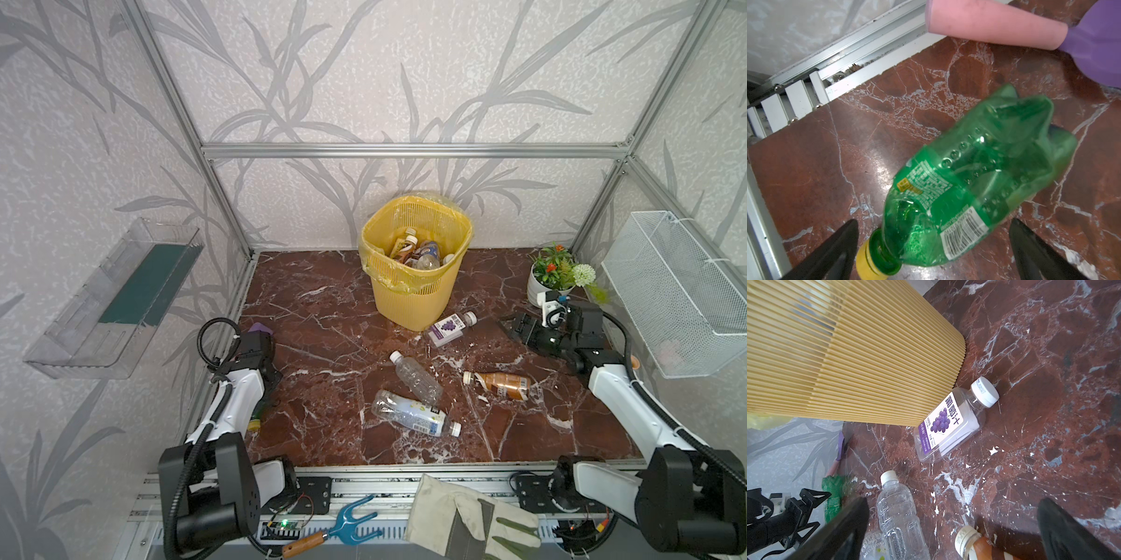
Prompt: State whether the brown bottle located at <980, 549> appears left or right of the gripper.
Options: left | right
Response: right

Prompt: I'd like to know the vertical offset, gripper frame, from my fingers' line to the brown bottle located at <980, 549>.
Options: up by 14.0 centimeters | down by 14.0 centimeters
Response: down by 14.0 centimeters

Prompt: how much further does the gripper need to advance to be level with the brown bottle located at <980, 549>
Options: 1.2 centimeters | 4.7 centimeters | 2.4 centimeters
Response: 4.7 centimeters

